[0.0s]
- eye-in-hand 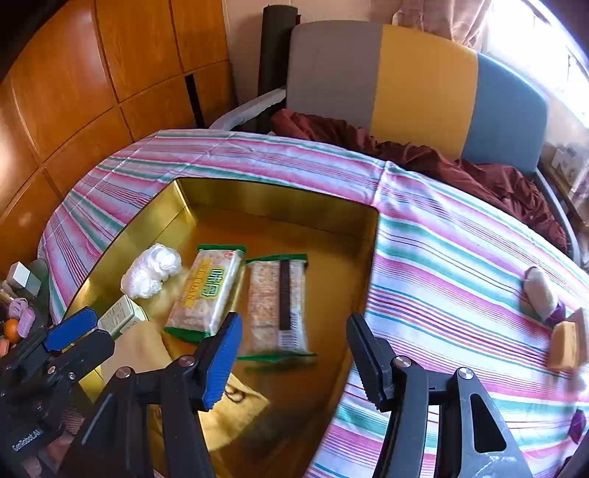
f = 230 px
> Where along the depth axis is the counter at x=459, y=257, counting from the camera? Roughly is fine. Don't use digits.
Two hundred twenty-eight millimetres
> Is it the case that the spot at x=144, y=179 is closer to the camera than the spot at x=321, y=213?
No
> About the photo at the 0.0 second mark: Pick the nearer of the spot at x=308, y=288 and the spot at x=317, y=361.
The spot at x=317, y=361
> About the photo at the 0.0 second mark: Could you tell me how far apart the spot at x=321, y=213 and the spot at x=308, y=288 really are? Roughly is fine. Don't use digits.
Eighty-one millimetres
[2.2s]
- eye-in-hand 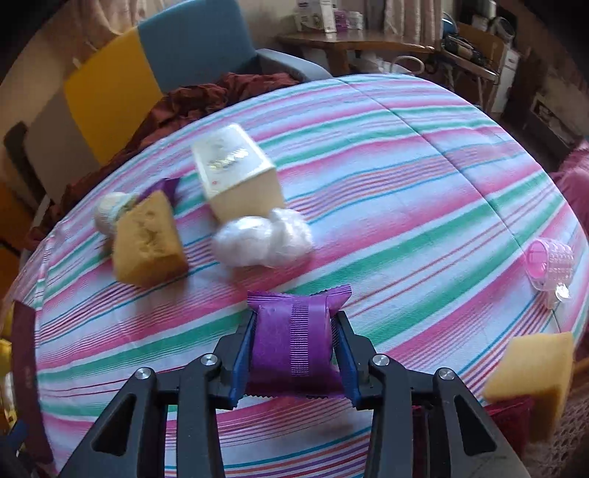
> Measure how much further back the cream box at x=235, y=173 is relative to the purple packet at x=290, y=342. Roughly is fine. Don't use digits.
Fifty-two millimetres
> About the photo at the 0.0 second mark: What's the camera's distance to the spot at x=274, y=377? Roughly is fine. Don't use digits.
One hundred sixty-seven millimetres
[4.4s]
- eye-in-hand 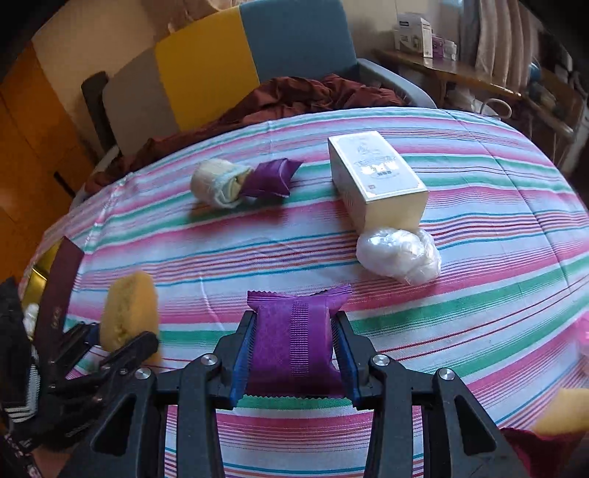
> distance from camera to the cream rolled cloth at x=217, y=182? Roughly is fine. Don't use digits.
Two hundred one millimetres
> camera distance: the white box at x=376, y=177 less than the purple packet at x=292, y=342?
No
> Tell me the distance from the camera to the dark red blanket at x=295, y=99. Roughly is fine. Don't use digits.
Four hundred thirty-six millimetres
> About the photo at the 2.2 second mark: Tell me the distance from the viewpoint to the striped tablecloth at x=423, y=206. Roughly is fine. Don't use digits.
One hundred sixty-four millimetres
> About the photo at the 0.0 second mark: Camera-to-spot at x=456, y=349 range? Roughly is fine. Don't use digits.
One hundred sixty-four millimetres
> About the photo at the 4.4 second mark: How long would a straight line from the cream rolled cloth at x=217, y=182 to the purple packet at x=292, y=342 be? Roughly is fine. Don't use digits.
One hundred seventy millimetres
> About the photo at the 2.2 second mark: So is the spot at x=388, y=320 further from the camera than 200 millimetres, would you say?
No
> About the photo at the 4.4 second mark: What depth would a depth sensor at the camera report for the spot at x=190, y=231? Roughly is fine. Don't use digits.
Two hundred twenty-three millimetres
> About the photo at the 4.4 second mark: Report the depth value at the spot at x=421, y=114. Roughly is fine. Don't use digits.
Two hundred eighty millimetres
